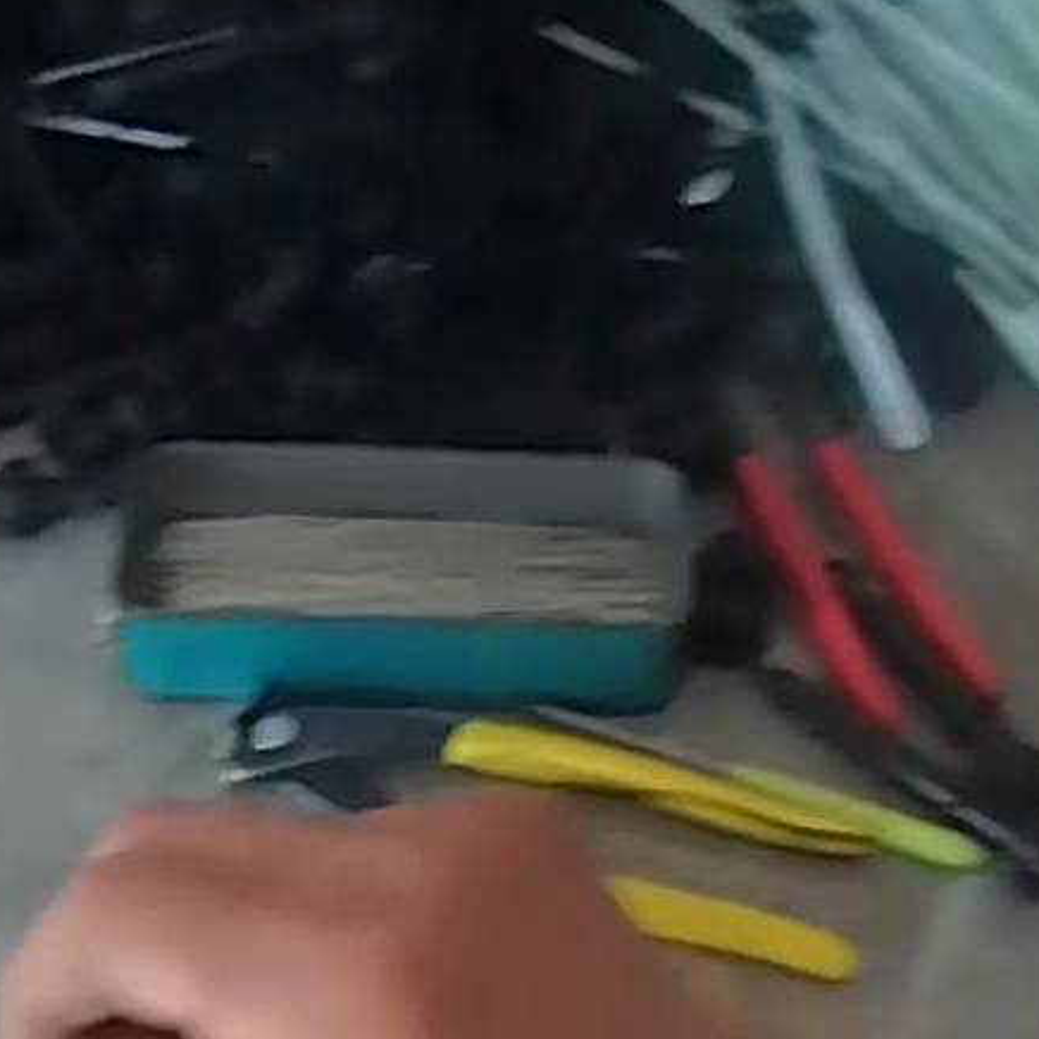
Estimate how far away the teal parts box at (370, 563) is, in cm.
45.2
